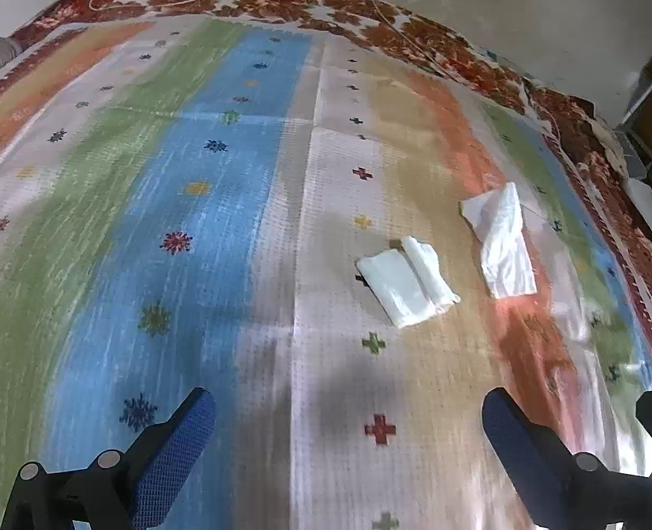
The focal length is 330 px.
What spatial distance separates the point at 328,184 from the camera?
296 millimetres

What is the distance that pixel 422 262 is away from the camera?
255 millimetres

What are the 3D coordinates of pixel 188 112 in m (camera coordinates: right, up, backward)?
(-0.150, 0.169, -0.314)

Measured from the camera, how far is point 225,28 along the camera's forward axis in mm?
501

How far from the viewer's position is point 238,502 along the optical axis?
0.451 ft

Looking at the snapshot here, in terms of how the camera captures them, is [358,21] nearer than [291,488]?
No

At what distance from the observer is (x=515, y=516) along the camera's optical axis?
15.6 cm

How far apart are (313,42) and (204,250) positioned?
52.7cm

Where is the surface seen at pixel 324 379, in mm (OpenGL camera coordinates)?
(-2, -69, -192)

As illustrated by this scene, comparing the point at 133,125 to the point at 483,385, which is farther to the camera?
the point at 133,125

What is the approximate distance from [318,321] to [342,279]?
42mm

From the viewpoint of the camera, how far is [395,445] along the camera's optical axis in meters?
0.175

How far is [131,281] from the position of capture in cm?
19.4

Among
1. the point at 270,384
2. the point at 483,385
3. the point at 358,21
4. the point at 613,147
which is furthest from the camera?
the point at 613,147

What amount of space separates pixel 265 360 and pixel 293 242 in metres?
0.096

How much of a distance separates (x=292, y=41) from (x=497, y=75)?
61.7 cm

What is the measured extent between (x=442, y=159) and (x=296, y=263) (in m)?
0.252

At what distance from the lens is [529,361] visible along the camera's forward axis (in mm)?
248

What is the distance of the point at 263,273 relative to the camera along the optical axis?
0.226m

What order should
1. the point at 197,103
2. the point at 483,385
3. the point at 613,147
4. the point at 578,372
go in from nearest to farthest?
1. the point at 483,385
2. the point at 578,372
3. the point at 197,103
4. the point at 613,147

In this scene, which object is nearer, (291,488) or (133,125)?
(291,488)

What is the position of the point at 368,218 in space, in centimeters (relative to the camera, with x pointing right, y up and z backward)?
(3.6, 4.1, -28.6)

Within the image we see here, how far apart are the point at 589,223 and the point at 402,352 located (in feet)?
1.819
